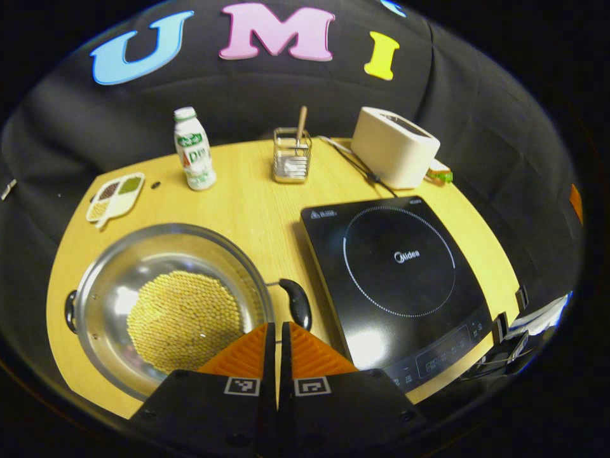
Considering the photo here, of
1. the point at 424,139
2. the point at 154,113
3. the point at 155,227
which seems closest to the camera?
the point at 155,227

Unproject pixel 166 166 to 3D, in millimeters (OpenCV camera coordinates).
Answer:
(-384, -206, 451)

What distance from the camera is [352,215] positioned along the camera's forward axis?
0.987 ft

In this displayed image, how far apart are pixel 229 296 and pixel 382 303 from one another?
0.201 metres

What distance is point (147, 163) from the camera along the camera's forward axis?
45.8 centimetres

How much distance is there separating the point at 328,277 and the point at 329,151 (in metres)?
0.457

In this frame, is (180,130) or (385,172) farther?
(385,172)

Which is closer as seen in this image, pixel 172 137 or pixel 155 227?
pixel 155 227

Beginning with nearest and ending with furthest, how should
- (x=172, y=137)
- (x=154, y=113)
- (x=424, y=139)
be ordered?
(x=424, y=139) < (x=154, y=113) < (x=172, y=137)

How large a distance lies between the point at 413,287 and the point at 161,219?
0.450 metres

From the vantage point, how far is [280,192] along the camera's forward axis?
410 mm

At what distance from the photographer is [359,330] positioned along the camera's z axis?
7.59 inches

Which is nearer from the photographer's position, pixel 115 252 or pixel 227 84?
pixel 115 252

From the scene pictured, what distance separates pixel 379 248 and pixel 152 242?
320 mm

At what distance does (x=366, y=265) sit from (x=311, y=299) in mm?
93

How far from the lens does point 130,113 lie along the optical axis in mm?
336

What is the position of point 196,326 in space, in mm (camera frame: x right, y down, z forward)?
(-141, 150, 216)

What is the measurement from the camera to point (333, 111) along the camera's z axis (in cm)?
60.6

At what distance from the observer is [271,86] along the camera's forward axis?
473 mm

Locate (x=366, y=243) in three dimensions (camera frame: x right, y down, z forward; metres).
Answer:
(0.084, 0.023, 0.269)

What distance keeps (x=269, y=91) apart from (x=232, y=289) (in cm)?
62.1

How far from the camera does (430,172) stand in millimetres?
459

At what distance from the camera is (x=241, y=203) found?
1.245 feet
